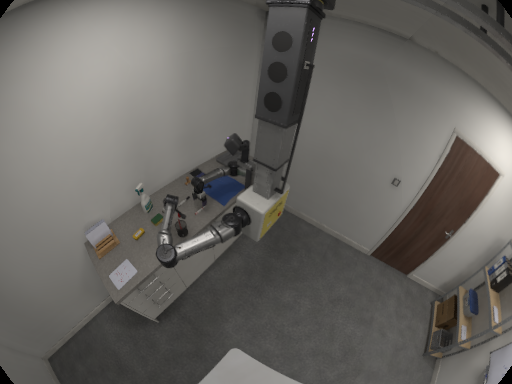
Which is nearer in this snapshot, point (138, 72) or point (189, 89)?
point (138, 72)

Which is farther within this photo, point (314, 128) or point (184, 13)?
point (314, 128)

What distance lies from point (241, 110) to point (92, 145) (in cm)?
161.2

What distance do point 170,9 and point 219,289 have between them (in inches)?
100.21

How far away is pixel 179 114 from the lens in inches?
53.69

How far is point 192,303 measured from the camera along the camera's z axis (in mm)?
1636

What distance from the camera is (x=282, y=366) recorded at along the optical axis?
1223 mm

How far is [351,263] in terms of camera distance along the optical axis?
2.175 meters

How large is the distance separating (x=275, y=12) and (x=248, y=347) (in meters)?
2.329

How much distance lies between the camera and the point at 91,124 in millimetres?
779

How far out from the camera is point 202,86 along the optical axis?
139.8 cm

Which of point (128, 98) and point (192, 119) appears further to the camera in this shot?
point (192, 119)

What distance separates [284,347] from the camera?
4.531 ft

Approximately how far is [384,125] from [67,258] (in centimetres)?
303.8

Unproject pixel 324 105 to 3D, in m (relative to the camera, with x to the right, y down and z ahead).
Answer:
(0.709, -0.895, 1.698)

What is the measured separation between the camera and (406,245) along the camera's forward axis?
182.9cm

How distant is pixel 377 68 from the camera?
46.27 inches

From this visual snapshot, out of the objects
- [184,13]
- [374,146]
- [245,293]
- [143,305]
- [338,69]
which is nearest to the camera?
[184,13]

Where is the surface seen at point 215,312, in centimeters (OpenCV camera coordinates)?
(-41.5, 123.6, 160.4)

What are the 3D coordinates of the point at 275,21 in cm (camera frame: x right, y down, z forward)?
(6.8, -59.4, 45.4)

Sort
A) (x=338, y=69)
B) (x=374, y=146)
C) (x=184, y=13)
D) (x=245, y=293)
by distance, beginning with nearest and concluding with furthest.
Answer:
(x=184, y=13)
(x=338, y=69)
(x=374, y=146)
(x=245, y=293)

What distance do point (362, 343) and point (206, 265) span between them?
6.547 feet

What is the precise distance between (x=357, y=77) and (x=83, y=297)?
3.408 m
